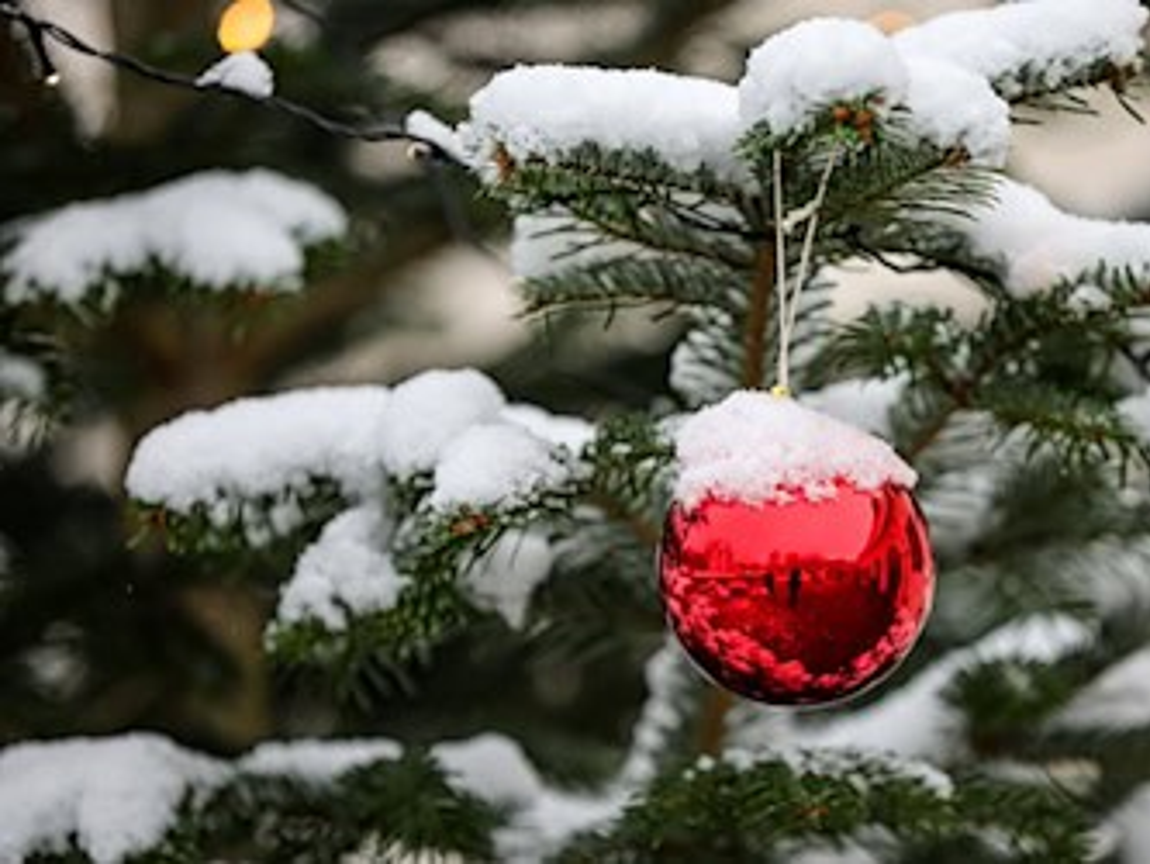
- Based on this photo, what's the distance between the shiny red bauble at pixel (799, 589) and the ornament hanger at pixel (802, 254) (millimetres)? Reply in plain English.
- 108 millimeters
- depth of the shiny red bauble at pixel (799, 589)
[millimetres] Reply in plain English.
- Maybe 884 millimeters.
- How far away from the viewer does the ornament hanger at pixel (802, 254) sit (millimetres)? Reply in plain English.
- The ornament hanger at pixel (802, 254) sits about 929 millimeters away.
